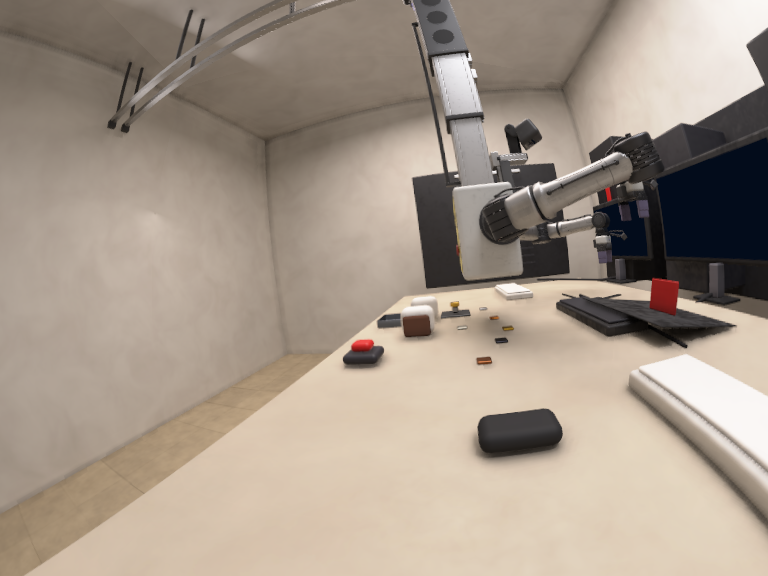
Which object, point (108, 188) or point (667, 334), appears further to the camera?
point (108, 188)

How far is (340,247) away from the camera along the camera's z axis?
3.481m

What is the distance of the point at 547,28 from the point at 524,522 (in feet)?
10.463

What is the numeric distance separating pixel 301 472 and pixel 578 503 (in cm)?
30.7

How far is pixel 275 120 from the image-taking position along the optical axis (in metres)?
3.092

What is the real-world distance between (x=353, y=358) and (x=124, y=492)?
1.685 metres

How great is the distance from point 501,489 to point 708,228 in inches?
46.58

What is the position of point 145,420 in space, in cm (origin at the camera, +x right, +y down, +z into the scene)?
(-184.7, 102.6, 160.2)

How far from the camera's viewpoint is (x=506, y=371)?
0.534 m

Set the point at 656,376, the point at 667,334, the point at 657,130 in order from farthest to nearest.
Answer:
the point at 657,130
the point at 667,334
the point at 656,376

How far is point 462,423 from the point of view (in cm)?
38.0

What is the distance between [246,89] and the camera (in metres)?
2.298

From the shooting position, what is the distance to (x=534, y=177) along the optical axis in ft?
6.952

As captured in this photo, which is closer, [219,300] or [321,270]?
[219,300]

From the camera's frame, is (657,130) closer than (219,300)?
Yes

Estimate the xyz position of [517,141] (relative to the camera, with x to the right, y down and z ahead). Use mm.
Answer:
(454, -498, 851)

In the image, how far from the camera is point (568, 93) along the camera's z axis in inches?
99.65

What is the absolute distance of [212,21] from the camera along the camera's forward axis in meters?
1.265

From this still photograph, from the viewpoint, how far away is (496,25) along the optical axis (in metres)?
1.700

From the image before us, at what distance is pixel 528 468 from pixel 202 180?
3271 millimetres

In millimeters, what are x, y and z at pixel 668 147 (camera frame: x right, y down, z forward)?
(1228, -606, 745)

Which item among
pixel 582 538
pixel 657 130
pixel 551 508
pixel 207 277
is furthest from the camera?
pixel 207 277

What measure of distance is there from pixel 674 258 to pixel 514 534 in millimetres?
1352
